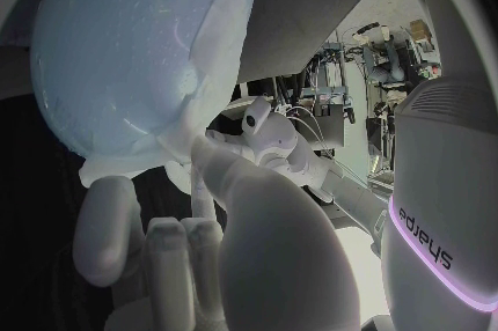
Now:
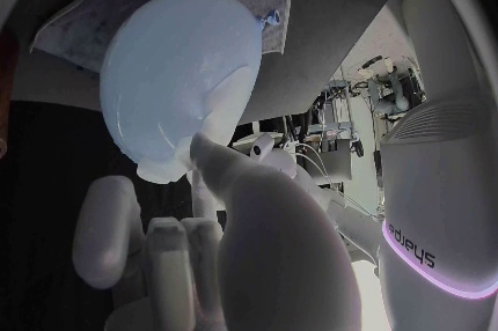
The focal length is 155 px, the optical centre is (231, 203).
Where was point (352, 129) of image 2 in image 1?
[346, 94]
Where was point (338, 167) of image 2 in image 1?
[331, 133]
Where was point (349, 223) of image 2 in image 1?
[346, 195]
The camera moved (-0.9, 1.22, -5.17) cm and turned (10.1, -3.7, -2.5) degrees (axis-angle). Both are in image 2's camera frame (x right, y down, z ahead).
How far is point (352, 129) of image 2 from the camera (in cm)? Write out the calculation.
In image 1: (346, 94)
Lens distortion: too large to triangulate
Estimated depth ≈ 107.3 cm
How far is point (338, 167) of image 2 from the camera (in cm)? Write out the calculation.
In image 1: (331, 133)
Lens distortion: too large to triangulate
Estimated depth ≈ 124.5 cm
